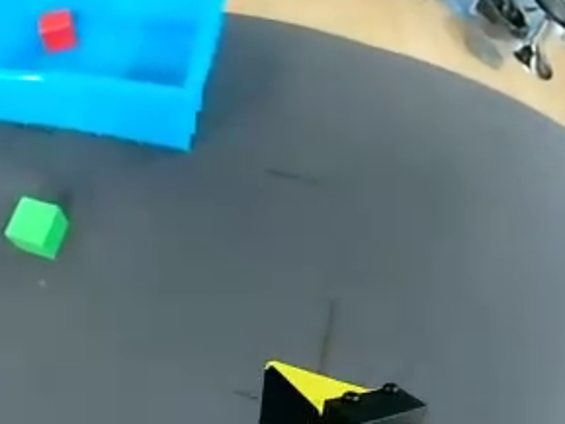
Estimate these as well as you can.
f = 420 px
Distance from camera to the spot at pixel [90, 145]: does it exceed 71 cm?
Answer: Nope.
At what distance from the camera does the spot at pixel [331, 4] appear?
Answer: Close to 155.2 cm.
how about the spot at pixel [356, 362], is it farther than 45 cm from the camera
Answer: Nope.
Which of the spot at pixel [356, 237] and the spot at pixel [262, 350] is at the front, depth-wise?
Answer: Pretty sure it's the spot at pixel [262, 350].
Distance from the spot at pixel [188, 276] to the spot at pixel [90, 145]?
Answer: Looks like 13.5 cm.
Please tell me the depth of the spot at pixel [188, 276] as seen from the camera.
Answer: I'd estimate 27.1 cm.
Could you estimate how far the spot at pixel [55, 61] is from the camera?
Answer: Roughly 32.9 cm.
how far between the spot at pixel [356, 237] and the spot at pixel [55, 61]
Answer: Roughly 30.8 cm.
